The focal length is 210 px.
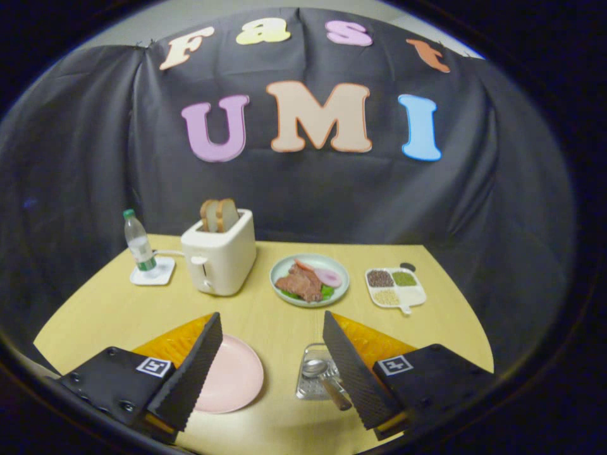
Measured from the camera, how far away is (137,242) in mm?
403

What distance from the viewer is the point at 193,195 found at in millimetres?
738

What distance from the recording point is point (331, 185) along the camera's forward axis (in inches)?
27.55

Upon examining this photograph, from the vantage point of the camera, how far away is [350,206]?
2.387 ft

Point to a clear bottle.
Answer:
(139, 243)

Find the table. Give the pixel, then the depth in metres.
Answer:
(121, 309), 0.318 metres

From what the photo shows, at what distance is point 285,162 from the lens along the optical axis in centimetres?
67.3

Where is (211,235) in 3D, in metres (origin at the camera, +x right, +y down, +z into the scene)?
(-0.196, 0.018, 0.412)

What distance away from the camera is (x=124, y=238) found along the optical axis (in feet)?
2.395

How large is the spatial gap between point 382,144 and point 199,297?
76.5 cm

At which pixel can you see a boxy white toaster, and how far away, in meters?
[219,259], 0.391 meters

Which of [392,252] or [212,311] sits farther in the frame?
[392,252]

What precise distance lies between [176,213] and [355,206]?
73.7 centimetres

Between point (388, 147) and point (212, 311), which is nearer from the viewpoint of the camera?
point (212, 311)

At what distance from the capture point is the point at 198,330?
0.318ft

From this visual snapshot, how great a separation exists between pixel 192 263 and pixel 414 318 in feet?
1.732

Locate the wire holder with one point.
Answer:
(306, 388)

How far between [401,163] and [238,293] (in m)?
0.695

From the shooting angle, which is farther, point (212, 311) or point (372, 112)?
point (372, 112)

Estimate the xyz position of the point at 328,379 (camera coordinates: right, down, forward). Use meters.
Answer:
(0.051, 0.272, 0.238)

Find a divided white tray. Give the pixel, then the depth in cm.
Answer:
[395, 287], 46.7 cm

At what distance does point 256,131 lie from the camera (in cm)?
62.7
